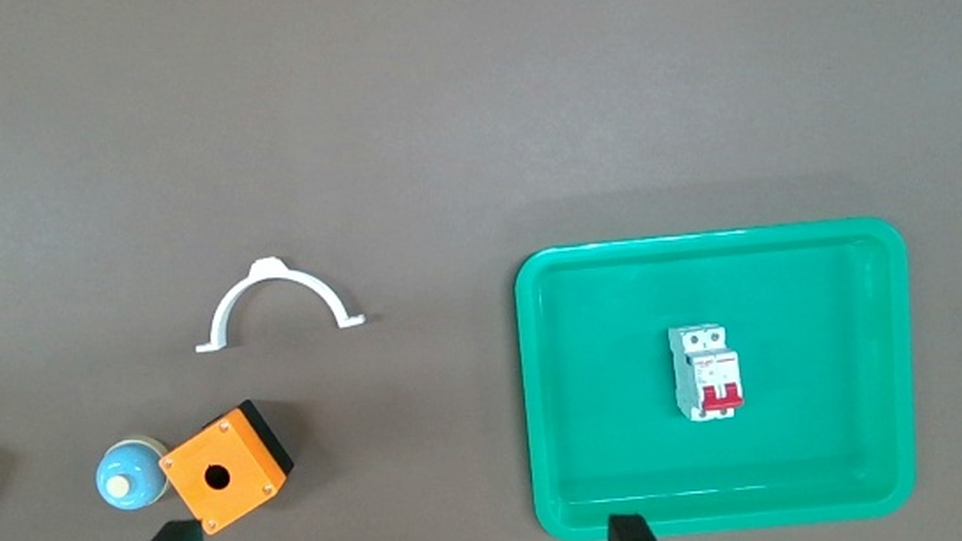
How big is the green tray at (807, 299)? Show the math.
Real size ≈ 33.4 cm
Edge pixels: (526, 397), (910, 363)
Size in the image = √((910 − 526)² + (397 − 363)²) = 386 px
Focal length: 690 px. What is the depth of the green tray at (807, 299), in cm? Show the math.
Depth = focal length × real size / size in the image = 690 × 33.4 / 386 = 59.7 cm
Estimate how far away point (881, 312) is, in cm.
59.2
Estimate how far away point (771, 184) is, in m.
0.60
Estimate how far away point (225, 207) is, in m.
0.61
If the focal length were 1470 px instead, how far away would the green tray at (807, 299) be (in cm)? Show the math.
Depth = focal length × real size / size in the image = 1470 × 33.4 / 386 = 127.2 cm
